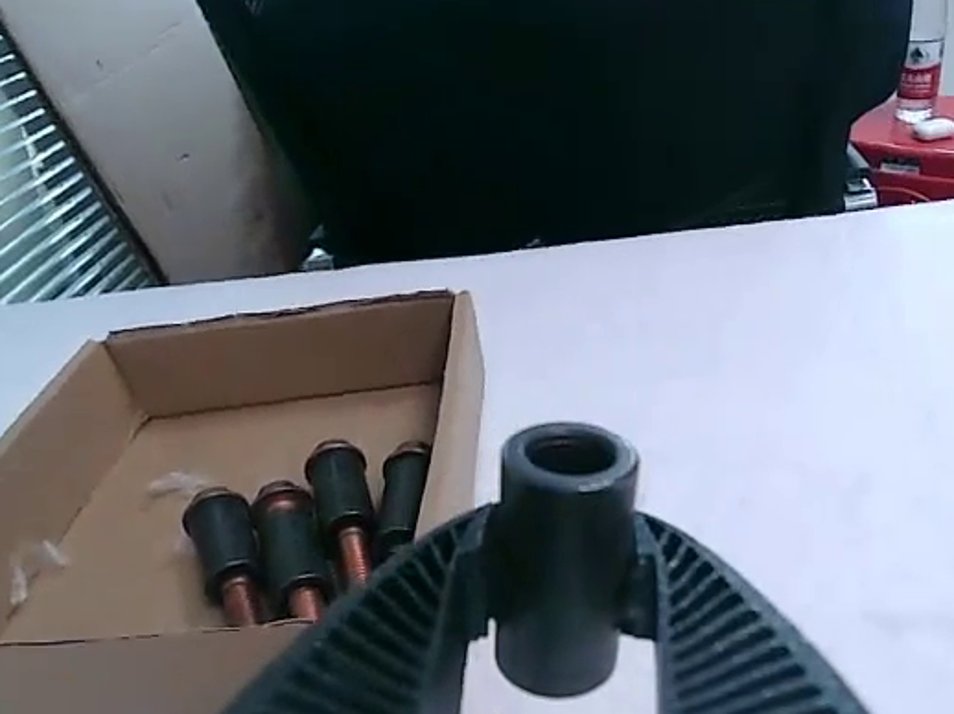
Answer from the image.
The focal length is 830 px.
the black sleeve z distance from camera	11.2 cm
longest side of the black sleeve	4.2 cm
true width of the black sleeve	2.2 cm
